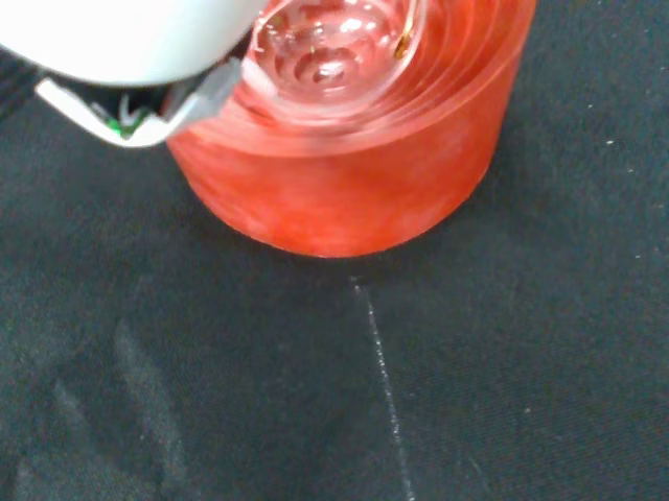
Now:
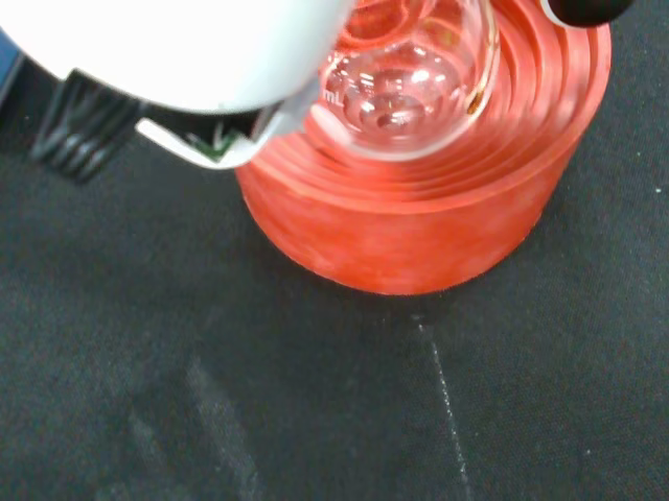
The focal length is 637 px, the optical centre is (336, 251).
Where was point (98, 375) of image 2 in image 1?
[24, 345]
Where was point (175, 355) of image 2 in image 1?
[102, 324]
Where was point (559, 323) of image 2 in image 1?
[501, 279]
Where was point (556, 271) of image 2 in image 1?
[499, 227]
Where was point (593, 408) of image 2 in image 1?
[534, 366]
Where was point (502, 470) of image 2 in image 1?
[437, 432]
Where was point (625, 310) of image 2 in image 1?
[571, 265]
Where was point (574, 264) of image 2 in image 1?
[518, 219]
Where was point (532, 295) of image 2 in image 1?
[473, 253]
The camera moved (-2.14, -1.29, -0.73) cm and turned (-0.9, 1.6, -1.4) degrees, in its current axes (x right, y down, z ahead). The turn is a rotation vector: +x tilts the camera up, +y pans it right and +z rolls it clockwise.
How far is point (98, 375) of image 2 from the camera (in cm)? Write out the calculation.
Match in image 1: (24, 345)
Lens distortion: small
Corrected for the turn = (24, 345) rotated by (0.9, -1.6, 1.4) degrees = (0, 328)
Parallax in x = 0 - 98 = -98 px
Pixels from centre = 0 - 336 = -336 px
Depth = (focal length · move right - pixels from centre · move ahead) / parallax = (637 · (-2.14) - (-336) · (-0.73)) / (-98) = (-1363.18 - 245.28) / (-98) = -1608.46 / (-98) = 16.4 cm
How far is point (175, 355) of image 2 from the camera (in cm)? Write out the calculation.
Match in image 1: (102, 324)
Lens distortion: small
Corrected for the turn = (102, 324) rotated by (0.9, -1.6, 1.4) degrees = (80, 309)
Parallax in x = 80 - 175 = -95 px
Pixels from centre = 80 - 336 = -256 px
Depth = (focal length · move right - pixels from centre · move ahead) / parallax = (637 · (-2.14) - (-256) · (-0.73)) / (-95) = (-1363.18 - 186.88) / (-95) = -1550.06 / (-95) = 16.3 cm
